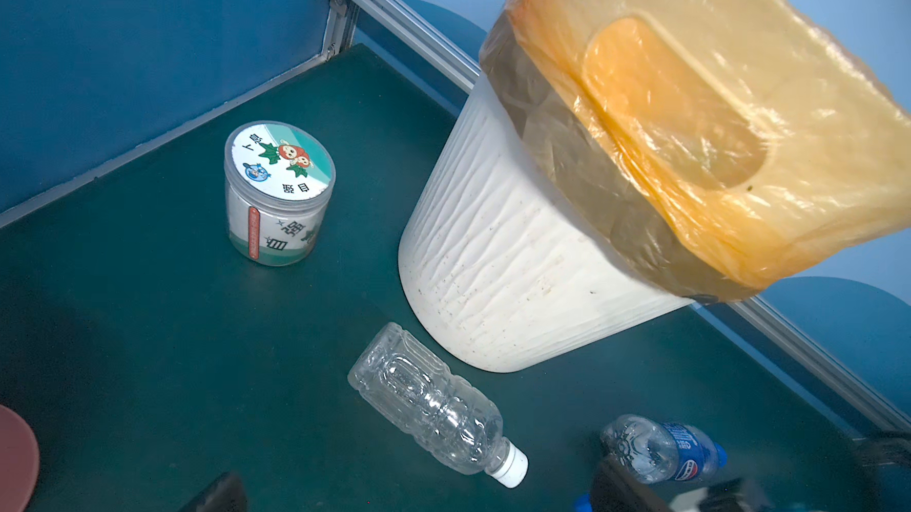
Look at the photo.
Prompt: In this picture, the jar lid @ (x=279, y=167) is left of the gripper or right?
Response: left

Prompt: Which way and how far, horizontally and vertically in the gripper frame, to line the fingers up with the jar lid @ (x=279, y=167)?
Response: 10.1 cm left, 4.0 cm up

